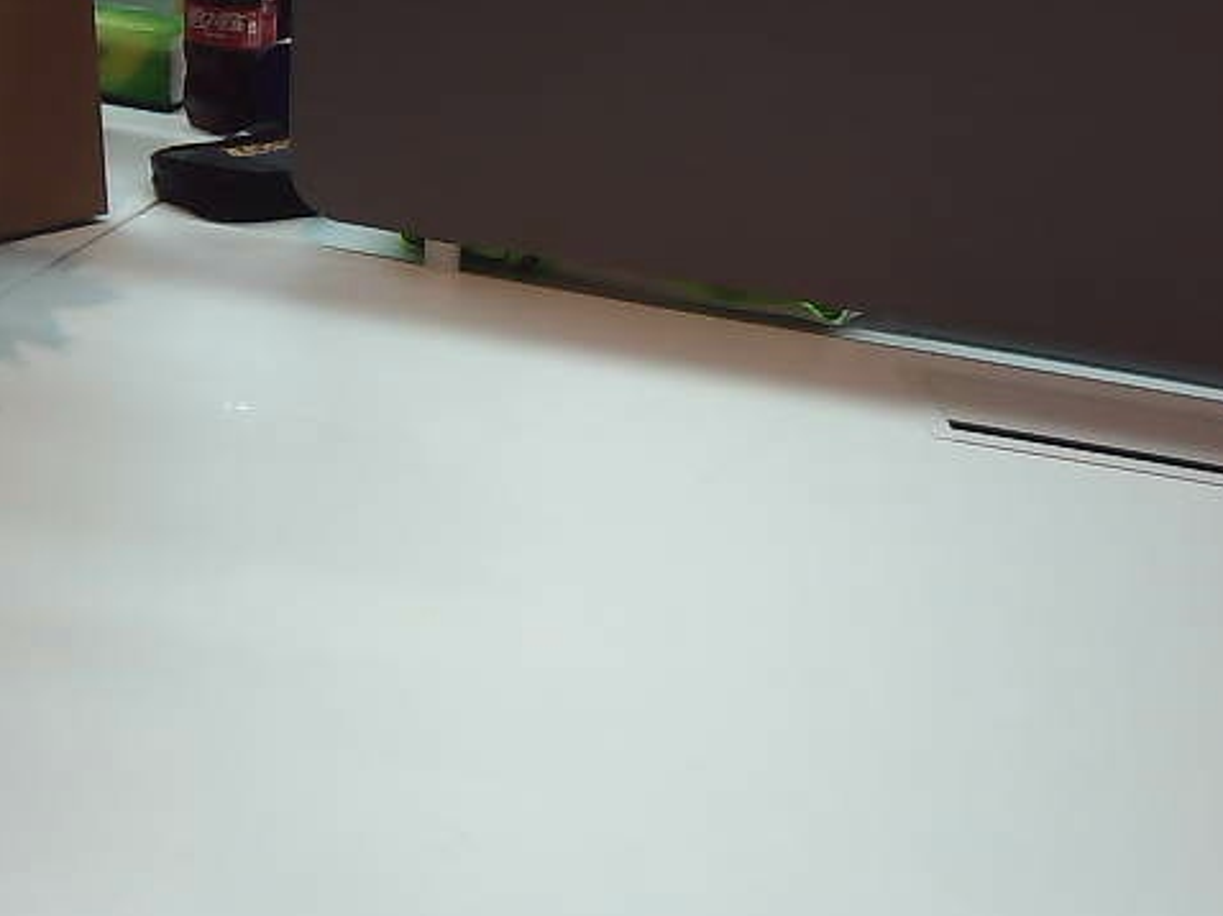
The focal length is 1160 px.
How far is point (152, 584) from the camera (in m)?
0.426
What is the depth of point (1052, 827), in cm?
38.0
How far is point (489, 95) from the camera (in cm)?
73.0
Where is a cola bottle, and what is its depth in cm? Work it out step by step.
Location: (231, 26)
Edge pixels: (185, 42), (272, 42)
Size in the image = 272 - 185 = 87 px
Physical size ≈ 7.5 cm
Depth = focal length · physical size / size in the image = 1160 · 7.5 / 87 = 100.0 cm
